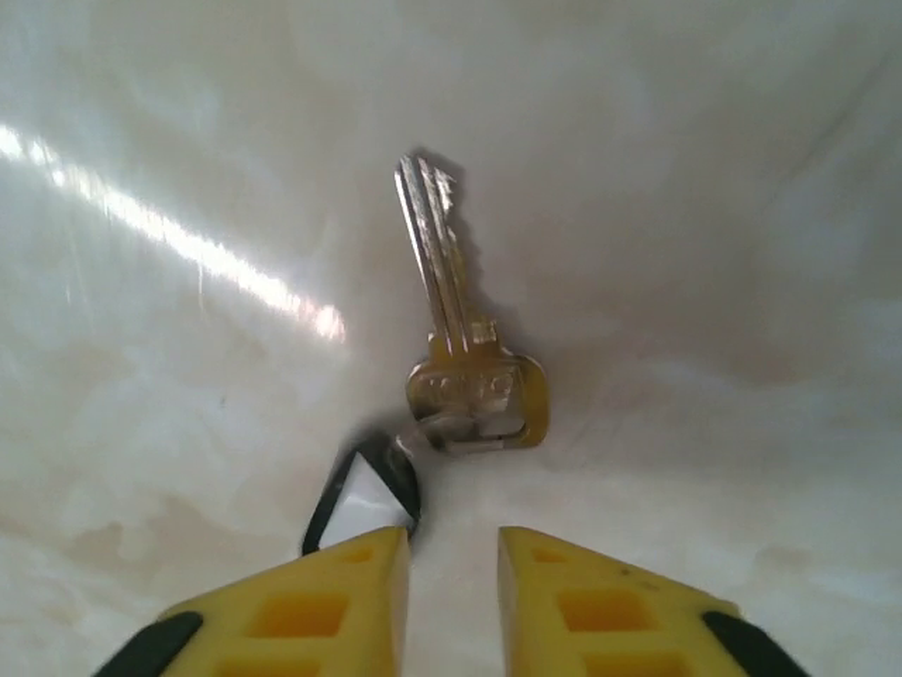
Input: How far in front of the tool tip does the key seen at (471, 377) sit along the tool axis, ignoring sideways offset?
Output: 0.016 metres
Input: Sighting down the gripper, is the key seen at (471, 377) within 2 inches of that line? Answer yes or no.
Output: Yes
